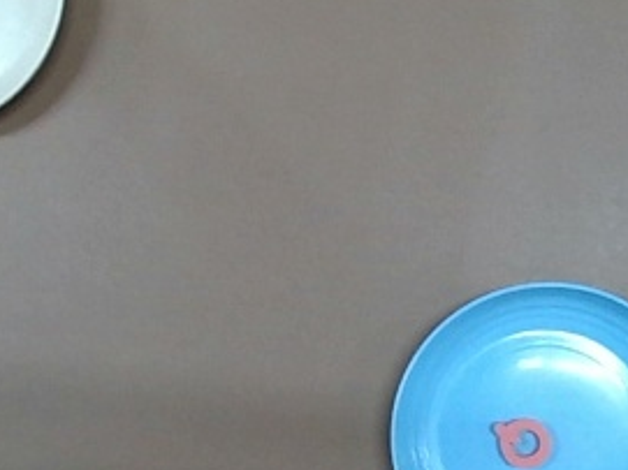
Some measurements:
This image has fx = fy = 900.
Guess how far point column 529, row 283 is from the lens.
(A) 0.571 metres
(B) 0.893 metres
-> (A) 0.571 metres
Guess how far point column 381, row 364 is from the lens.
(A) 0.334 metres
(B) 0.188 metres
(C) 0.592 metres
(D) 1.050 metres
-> (C) 0.592 metres
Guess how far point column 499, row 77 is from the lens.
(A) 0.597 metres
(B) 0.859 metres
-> (A) 0.597 metres
